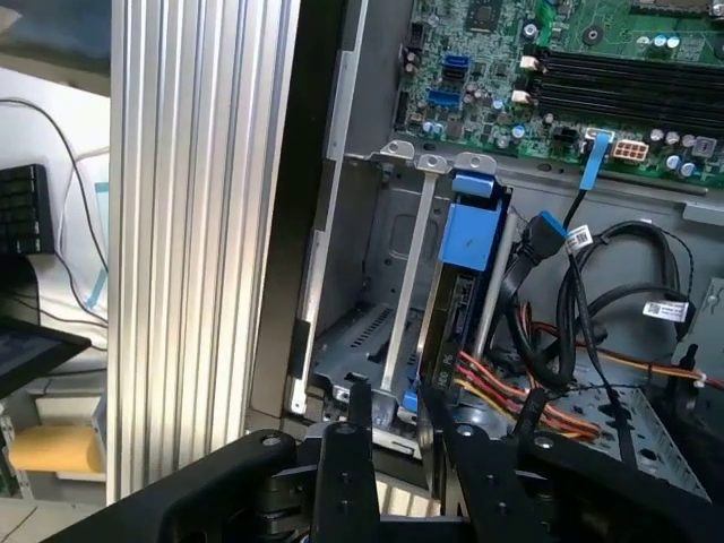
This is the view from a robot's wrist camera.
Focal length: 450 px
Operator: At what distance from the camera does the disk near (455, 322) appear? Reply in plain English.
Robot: The disk near (455, 322) sits about 211mm away.
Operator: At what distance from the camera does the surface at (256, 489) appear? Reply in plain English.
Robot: The surface at (256, 489) sits about 101mm away.
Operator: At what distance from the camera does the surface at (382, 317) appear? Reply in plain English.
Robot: The surface at (382, 317) sits about 340mm away.
